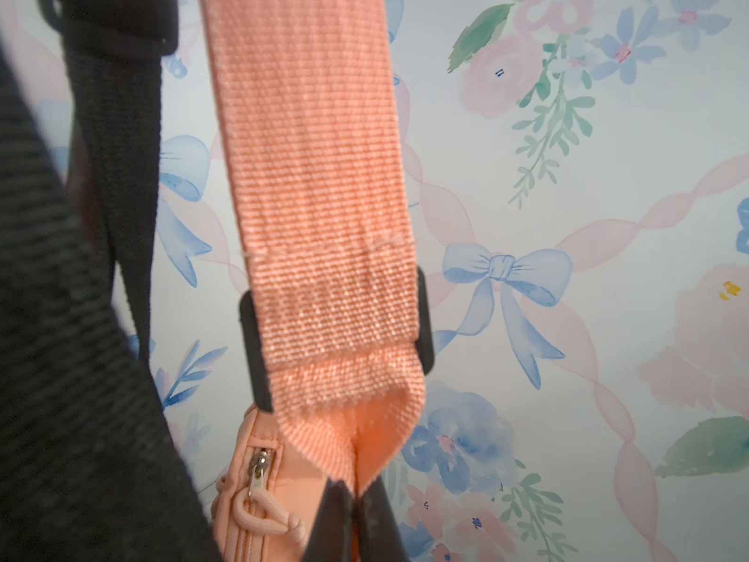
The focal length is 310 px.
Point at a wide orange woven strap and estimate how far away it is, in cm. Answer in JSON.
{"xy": [300, 55], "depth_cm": 6.1}
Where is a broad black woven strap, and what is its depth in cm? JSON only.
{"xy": [116, 86], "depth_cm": 8.7}
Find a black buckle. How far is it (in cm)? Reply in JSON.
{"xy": [128, 30], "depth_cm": 8.3}
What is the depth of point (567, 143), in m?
0.35
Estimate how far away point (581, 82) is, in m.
0.34
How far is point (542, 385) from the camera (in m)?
0.37
